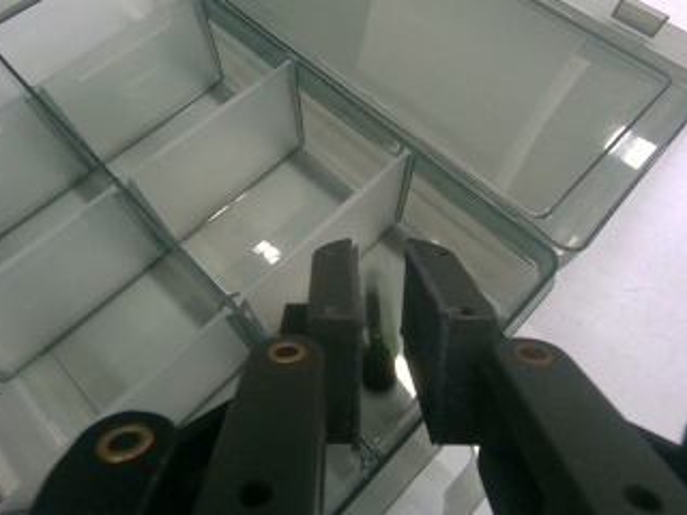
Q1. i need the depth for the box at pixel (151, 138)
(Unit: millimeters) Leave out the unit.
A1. 181

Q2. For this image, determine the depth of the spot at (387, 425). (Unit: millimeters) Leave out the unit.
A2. 130

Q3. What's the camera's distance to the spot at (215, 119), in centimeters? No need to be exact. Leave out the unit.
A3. 14

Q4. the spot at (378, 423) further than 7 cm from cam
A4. Yep.

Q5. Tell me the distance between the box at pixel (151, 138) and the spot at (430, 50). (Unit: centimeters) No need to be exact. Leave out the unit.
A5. 12

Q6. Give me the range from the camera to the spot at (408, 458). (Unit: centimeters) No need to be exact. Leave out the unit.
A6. 13

